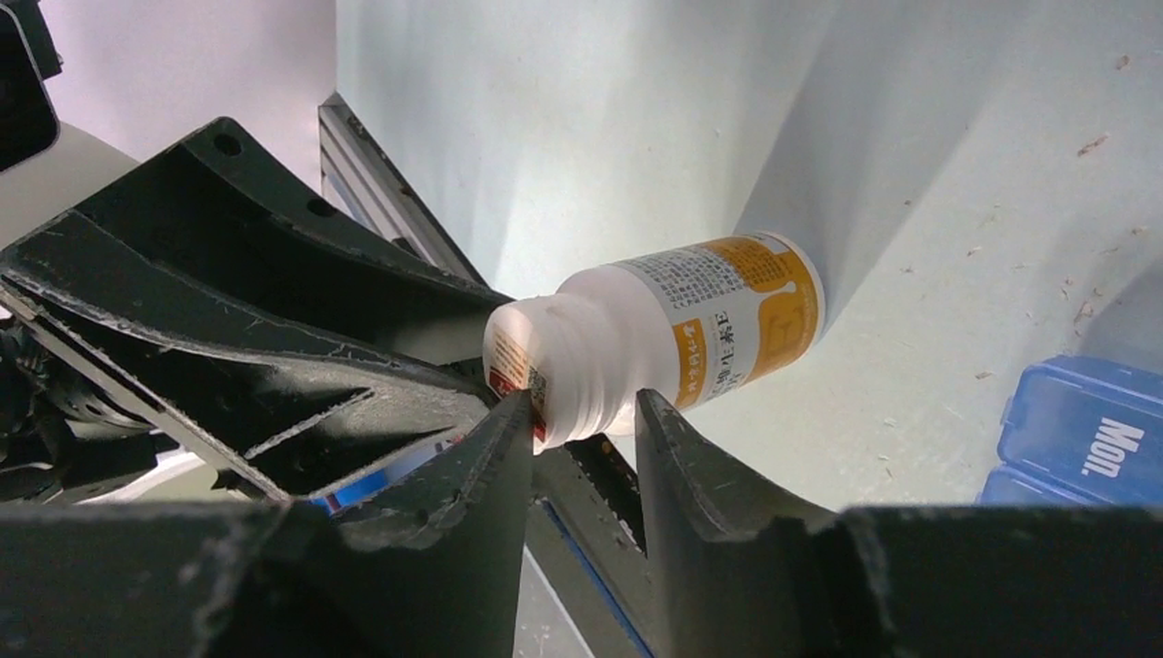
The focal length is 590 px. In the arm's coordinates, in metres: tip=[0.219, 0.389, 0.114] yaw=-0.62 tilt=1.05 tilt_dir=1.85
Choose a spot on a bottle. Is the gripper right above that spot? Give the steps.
Bottle: at (680, 321)
Spot straight below the gripper: (584, 399)
Error right in the picture: about 0.004 m
Error up in the picture: about 0.017 m
Picture right, in the arm's axes = (cos(yaw), sin(yaw)) = (cos(-0.62), sin(-0.62)) = (0.814, -0.581)
Picture up, in the arm's axes = (-sin(yaw), cos(yaw)) = (0.581, 0.814)
Move = error right * picture right + error up * picture up = 0.004 * (0.814, -0.581) + 0.017 * (0.581, 0.814) = (0.013, 0.012) m
Target = tip + move = (0.219, 0.389) + (0.013, 0.012) = (0.232, 0.401) m
Distance to move = sqrt(0.013^2 + 0.012^2) = 0.018 m
Lined up (within 0.02 m)? 0.018 < 0.02, so yes
